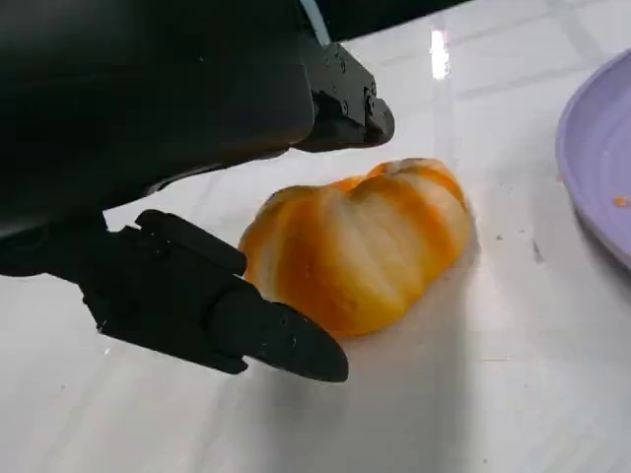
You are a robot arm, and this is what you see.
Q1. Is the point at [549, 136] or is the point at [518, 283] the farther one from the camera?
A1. point at [549, 136]

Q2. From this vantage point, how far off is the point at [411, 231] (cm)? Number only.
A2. 15.2

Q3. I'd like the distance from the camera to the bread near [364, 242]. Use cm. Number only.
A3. 14.5

